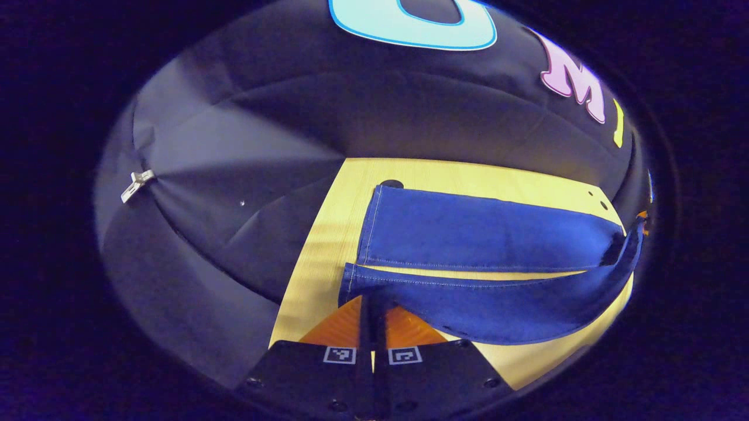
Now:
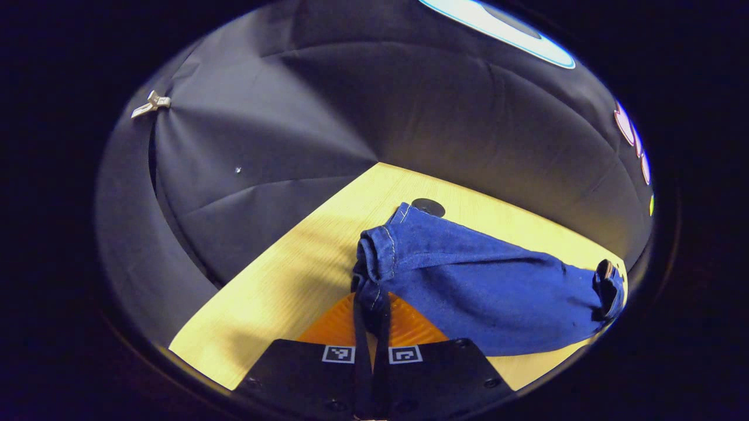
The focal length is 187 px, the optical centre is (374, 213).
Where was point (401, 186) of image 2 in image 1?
[368, 174]
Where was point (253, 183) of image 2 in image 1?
[256, 208]
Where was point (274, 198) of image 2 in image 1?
[279, 212]
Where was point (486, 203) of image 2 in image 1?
[437, 166]
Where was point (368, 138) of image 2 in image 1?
[330, 143]
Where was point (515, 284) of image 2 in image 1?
[466, 221]
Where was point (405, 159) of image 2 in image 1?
[364, 152]
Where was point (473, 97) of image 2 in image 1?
[397, 99]
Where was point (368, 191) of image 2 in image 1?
[347, 185]
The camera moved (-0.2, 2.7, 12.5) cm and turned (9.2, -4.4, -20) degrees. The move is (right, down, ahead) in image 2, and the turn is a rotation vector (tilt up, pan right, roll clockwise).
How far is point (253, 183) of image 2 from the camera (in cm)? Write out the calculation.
Same point in image 1: (256, 208)
Lens distortion: too large to triangulate
Estimated depth ≈ 38.0 cm
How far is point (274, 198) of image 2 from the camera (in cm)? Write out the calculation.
Same point in image 1: (279, 212)
Lens distortion: too large to triangulate
Estimated depth ≈ 39.0 cm
